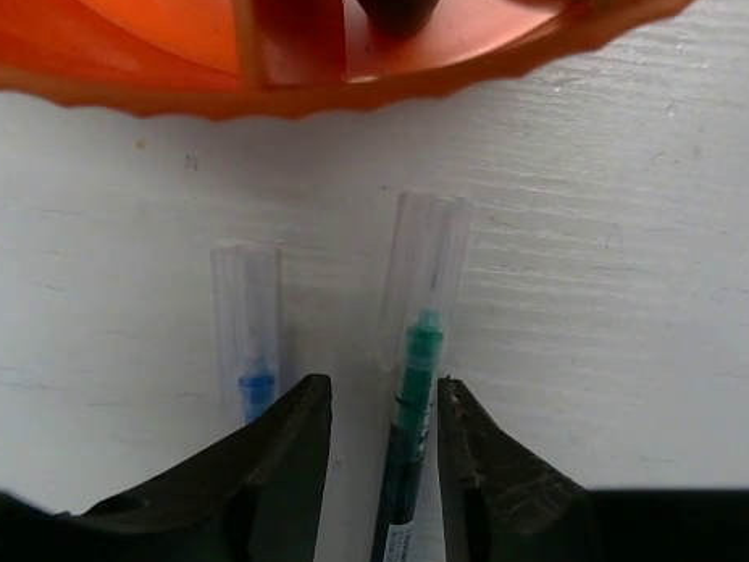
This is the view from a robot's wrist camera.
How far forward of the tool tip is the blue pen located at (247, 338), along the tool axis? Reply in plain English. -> Counting only the direction the gripper points, the blue pen located at (247, 338) is ahead of the jaw tips by 1.3 cm.
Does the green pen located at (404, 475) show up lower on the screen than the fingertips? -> Yes.
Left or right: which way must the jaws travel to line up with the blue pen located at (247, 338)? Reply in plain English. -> In the photo, the blue pen located at (247, 338) is found to the left of the gripper.
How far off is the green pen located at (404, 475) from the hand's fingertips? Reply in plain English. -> Measured from the fingertips, the green pen located at (404, 475) is 2.5 cm away.
